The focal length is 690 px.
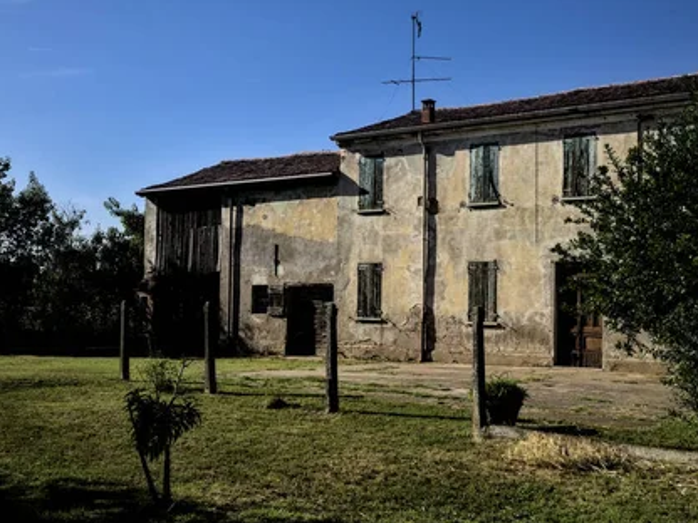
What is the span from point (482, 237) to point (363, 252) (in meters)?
3.72

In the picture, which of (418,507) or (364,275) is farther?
(364,275)

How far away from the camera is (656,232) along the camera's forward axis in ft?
20.4

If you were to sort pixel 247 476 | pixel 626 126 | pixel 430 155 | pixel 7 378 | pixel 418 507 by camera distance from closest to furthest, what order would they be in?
pixel 418 507
pixel 247 476
pixel 7 378
pixel 626 126
pixel 430 155

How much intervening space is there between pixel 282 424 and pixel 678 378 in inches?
186

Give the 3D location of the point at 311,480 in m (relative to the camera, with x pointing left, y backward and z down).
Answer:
(0.33, -6.13, 1.94)

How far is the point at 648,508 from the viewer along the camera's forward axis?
5.15 m

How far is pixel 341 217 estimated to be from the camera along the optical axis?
2041 cm

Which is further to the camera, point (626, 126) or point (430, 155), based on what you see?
point (430, 155)

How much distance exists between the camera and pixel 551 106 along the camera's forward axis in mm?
17059

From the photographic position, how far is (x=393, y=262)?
19.3m

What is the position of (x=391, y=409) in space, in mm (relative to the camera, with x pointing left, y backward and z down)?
(-616, -9825, 2119)

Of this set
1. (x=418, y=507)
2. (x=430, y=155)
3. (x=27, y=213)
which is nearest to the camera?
(x=418, y=507)

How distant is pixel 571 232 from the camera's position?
16202 mm

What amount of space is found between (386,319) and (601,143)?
24.3 ft

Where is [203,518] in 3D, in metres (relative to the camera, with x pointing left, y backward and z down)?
(1.05, -5.09, 1.87)

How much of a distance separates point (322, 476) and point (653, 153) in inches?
187

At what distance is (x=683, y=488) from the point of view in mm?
5658

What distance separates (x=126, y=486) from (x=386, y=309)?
44.9ft

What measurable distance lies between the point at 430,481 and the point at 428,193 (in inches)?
525

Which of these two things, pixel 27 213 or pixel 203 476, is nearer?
pixel 203 476

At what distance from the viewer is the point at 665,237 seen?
20.3ft

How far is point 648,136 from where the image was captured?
6952 mm
